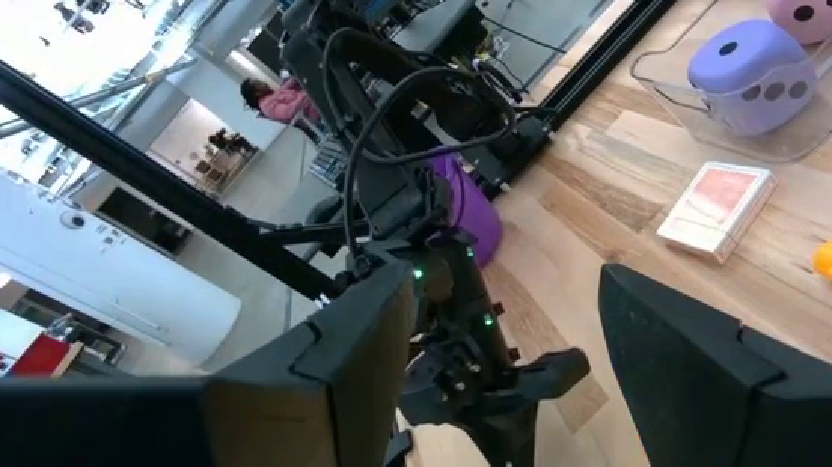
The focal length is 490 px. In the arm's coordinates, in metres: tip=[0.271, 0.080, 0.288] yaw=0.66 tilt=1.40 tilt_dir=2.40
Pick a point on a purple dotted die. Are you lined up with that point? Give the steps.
Purple dotted die: pixel (751, 73)
Where the gripper would land if it went straight down: below the picture
Gap right in the picture ≈ 0.122 m
Gap up in the picture ≈ 0.340 m
Picture right, in the arm's axes = (cos(yaw), sin(yaw)) = (cos(0.66), sin(0.66)) = (0.790, 0.613)
Picture up, in the arm's axes = (-sin(yaw), cos(yaw)) = (-0.613, 0.790)
Move = gap right · picture right + gap up · picture up = 0.122 · (0.790, 0.613) + 0.340 · (-0.613, 0.790) = (-0.112, 0.343) m
Goal = tip + move = (0.271, 0.080) + (-0.112, 0.343) = (0.159, 0.423) m
Length of the move = √((-0.112)² + 0.343²) = 0.361 m
Lined up (within 0.02 m)? 0.361 ≥ 0.02, so no
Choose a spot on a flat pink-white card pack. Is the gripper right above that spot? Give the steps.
Flat pink-white card pack: pixel (716, 207)
Where the gripper would land if it went straight down: below the picture
Gap right in the picture ≈ 0.031 m
Gap up in the picture ≈ 0.281 m
Picture right, in the arm's axes = (cos(yaw), sin(yaw)) = (cos(0.66), sin(0.66)) = (0.790, 0.613)
Picture up, in the arm's axes = (-sin(yaw), cos(yaw)) = (-0.613, 0.790)
Move = gap right · picture right + gap up · picture up = 0.031 · (0.790, 0.613) + 0.281 · (-0.613, 0.790) = (-0.148, 0.241) m
Goal = tip + move = (0.271, 0.080) + (-0.148, 0.241) = (0.123, 0.321) m
Length of the move = √((-0.148)² + 0.241²) = 0.283 m
Lined up (within 0.02 m)? 0.283 ≥ 0.02, so no
